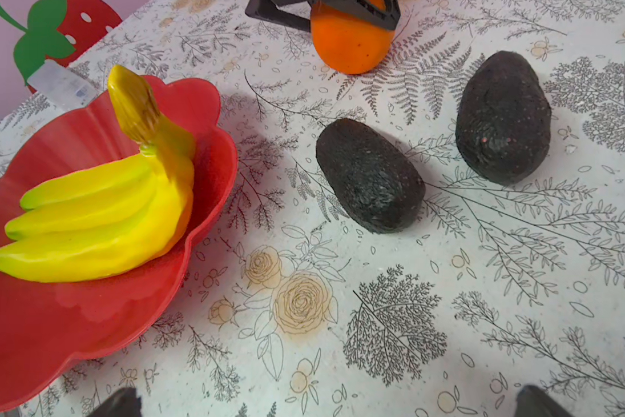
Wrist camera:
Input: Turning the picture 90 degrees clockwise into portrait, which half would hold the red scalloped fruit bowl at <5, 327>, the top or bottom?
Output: Top.
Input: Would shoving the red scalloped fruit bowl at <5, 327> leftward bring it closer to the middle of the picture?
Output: No.
